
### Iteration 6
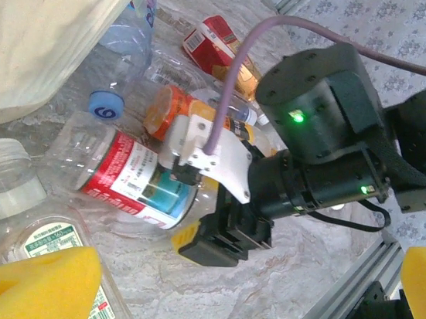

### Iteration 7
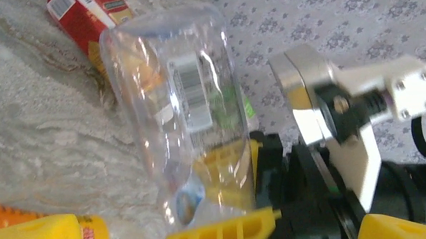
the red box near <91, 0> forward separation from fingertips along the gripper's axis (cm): 24
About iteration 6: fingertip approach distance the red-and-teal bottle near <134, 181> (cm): 15
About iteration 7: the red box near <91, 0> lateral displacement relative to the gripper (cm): left: 13
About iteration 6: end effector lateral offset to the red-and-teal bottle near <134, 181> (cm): left: 10
